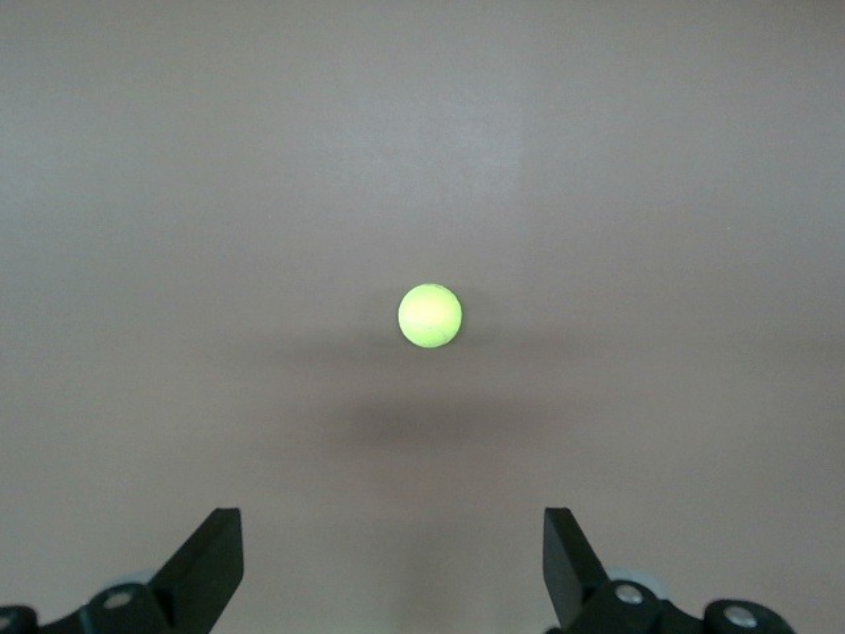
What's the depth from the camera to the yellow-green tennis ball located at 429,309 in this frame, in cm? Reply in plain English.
The scene depth at the yellow-green tennis ball located at 429,309 is 51.3 centimetres.
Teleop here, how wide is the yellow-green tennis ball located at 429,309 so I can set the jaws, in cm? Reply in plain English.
The width across the yellow-green tennis ball located at 429,309 works out to 6.3 centimetres.
